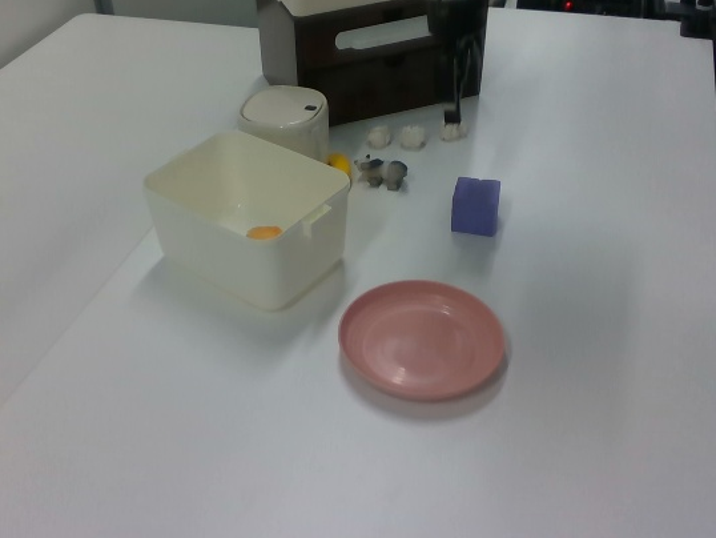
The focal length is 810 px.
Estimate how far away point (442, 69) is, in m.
1.024
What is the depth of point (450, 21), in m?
1.017
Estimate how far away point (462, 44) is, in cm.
104.2
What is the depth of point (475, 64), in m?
1.118
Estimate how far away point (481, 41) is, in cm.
111.8
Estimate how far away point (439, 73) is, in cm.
102.8
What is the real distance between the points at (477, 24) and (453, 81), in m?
0.077
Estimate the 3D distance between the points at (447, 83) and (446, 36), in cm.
6.0
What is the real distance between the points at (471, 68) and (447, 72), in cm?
12.3
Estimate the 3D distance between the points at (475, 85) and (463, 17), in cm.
15.2
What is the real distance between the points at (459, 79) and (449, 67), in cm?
4.1
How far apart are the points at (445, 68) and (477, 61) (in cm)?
10.9
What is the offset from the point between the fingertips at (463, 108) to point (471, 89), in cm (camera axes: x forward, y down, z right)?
2.8, -3.0, 1.7
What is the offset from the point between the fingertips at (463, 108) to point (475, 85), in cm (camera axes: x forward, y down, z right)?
2.2, -3.5, 2.1
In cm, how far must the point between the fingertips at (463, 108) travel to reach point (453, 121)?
5.7
